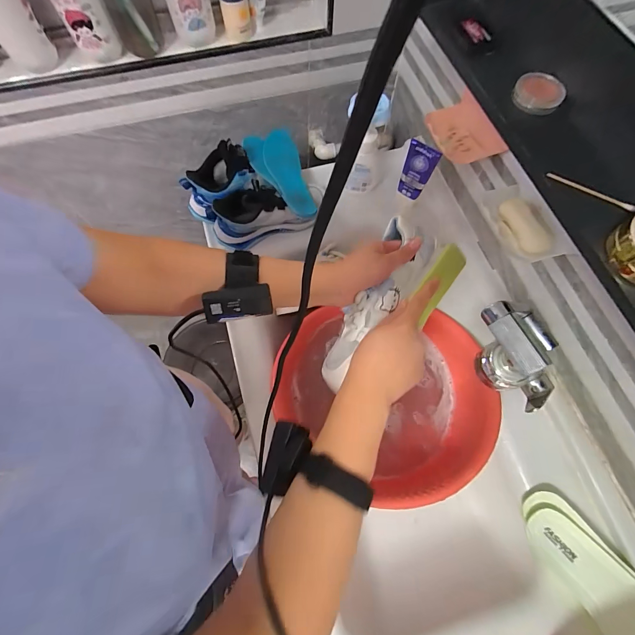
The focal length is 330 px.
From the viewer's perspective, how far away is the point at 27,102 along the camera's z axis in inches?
23.89

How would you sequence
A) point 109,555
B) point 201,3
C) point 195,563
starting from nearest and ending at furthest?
1. point 109,555
2. point 195,563
3. point 201,3

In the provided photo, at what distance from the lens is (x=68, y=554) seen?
0.179 metres

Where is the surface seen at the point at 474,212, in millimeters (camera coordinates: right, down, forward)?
(309, -206, 651)

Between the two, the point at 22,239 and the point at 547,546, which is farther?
the point at 547,546

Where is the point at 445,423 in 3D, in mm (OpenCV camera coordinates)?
(229, 190, 597)

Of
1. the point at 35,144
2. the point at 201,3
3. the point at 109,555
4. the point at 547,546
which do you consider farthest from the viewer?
the point at 35,144

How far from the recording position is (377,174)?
2.361ft

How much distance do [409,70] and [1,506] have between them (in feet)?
3.184

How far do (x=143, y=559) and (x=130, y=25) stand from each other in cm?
78.7

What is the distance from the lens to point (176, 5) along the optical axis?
55.9cm

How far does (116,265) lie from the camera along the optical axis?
30.8cm

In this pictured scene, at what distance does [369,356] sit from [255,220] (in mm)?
350

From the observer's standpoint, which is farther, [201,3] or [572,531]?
[201,3]

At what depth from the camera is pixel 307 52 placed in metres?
0.683

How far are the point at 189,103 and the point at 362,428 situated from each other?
29.37 inches

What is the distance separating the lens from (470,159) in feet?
1.776

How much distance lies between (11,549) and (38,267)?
163 millimetres

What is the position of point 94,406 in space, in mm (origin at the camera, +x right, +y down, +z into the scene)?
(-155, 62, 231)

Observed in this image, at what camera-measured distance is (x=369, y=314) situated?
0.411 m

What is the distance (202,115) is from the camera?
2.365 feet

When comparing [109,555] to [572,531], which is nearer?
[109,555]

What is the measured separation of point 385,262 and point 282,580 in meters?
0.324
